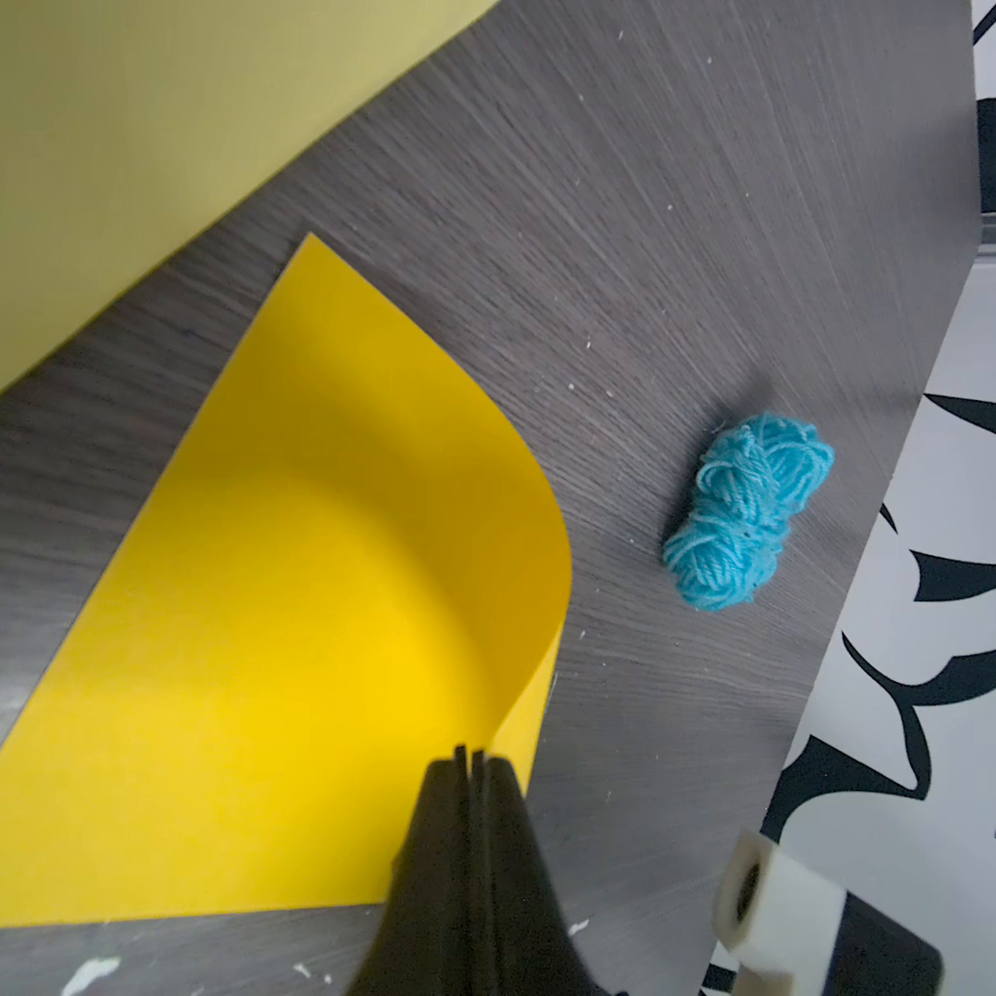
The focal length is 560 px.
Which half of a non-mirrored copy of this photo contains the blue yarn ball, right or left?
Right
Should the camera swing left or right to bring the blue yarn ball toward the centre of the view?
Right
